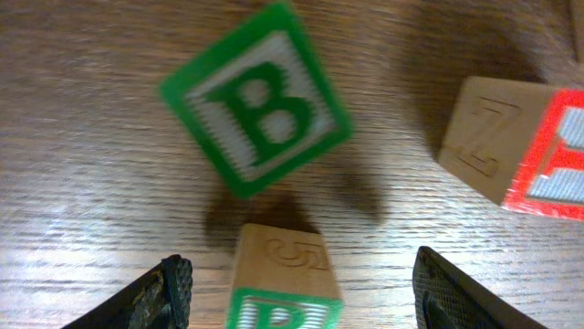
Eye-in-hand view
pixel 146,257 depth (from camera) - 0.105 meters.
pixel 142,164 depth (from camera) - 0.092 meters.
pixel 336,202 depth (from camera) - 0.102 meters.
